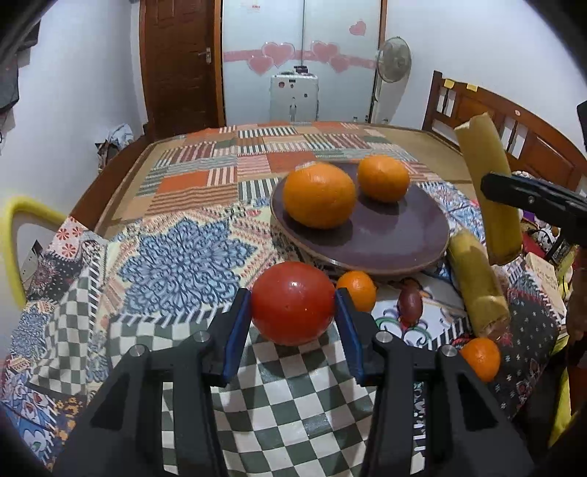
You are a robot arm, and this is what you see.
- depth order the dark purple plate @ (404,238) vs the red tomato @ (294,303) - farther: The dark purple plate
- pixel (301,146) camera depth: 89.0 cm
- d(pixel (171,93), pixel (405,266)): 274.9 cm
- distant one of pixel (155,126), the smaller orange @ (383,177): Pixel (155,126)
